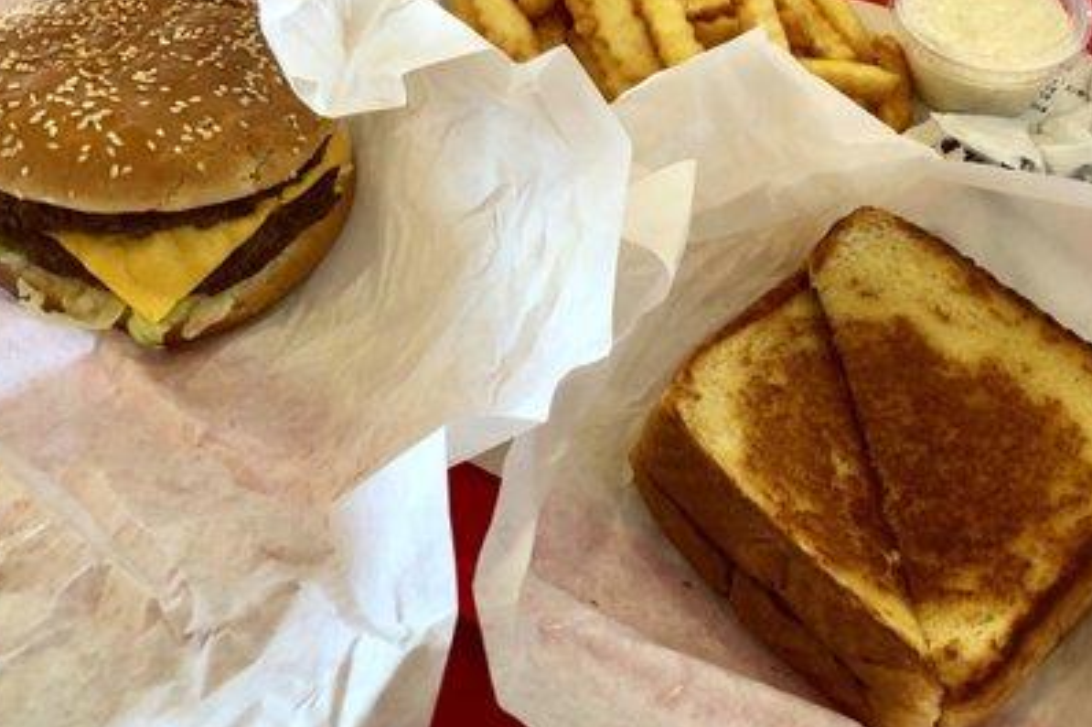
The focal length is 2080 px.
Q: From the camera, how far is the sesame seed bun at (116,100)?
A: Somewhere near 58.7cm.
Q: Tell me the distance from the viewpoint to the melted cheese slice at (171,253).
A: Looks like 58.7cm.
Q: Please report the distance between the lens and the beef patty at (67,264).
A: Its depth is about 59.1cm.
